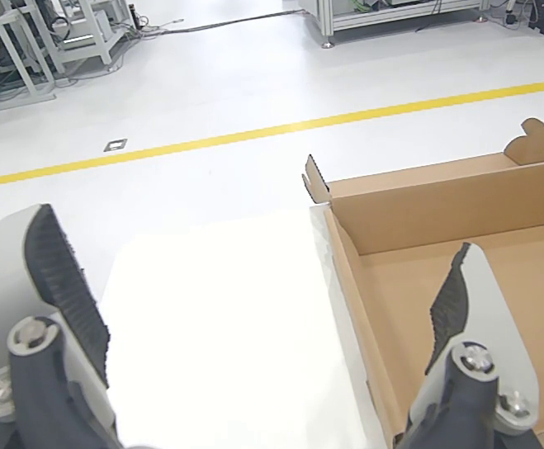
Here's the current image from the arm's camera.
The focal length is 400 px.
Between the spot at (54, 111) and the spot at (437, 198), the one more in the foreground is the spot at (437, 198).
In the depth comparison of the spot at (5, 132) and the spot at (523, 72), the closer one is the spot at (523, 72).
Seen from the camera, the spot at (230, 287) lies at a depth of 0.4 meters.
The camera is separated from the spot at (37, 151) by 2.4 meters.
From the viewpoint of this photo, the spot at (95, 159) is 2.2 meters away.
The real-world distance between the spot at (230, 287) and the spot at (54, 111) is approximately 3.1 meters.
